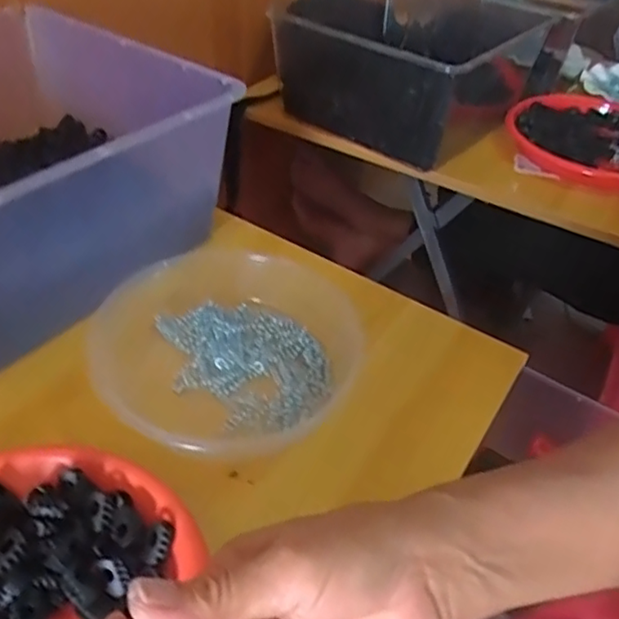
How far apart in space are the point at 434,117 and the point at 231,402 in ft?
1.557

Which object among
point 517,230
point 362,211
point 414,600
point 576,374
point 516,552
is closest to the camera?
point 414,600

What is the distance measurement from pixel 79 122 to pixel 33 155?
0.070 m

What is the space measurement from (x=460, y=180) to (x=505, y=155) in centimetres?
9.6

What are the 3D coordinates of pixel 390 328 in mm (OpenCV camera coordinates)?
(72, 17, 543)

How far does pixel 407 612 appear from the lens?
0.247m

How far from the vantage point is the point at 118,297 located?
18.17 inches

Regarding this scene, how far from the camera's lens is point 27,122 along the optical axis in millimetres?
630

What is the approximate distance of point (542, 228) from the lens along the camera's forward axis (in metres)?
0.747

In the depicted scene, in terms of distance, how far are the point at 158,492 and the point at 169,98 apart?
1.201 feet

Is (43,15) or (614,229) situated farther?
(614,229)

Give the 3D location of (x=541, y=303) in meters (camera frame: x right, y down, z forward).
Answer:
(0.463, -0.012, 1.222)

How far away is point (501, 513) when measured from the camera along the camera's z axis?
0.277 metres

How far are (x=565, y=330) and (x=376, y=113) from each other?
70.8 centimetres

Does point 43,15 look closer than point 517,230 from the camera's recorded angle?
Yes

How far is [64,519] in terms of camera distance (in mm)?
343

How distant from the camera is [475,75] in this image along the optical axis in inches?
33.07

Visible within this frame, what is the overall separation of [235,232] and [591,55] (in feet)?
2.642

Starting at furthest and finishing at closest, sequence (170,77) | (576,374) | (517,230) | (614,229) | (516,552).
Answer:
1. (576,374)
2. (517,230)
3. (614,229)
4. (170,77)
5. (516,552)

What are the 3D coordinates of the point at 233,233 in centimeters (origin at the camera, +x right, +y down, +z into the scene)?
(-7.4, -7.4, 59.5)

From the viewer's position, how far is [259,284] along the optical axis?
1.635ft

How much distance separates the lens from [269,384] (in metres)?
0.443

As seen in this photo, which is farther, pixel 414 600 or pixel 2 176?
pixel 2 176
